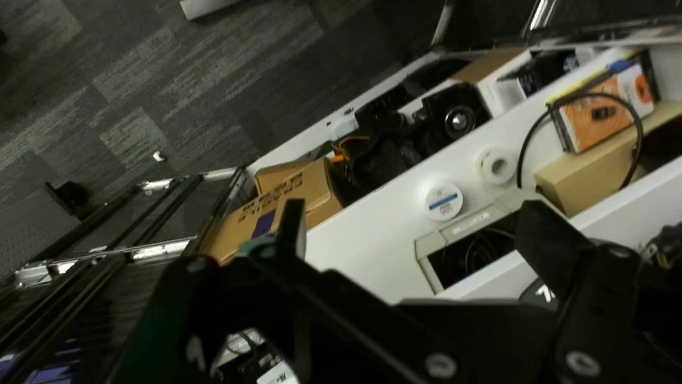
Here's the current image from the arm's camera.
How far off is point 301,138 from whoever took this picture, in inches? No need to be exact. I'd estimate 56 inches.
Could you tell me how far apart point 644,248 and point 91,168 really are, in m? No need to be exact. That's roughly 1.84 meters.
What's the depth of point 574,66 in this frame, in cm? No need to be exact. 68 centimeters from the camera.
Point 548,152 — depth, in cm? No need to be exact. Point 548,152 sits about 62 centimeters away.
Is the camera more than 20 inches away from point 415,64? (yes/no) yes
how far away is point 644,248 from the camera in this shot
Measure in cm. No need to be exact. Depth: 43 centimeters.
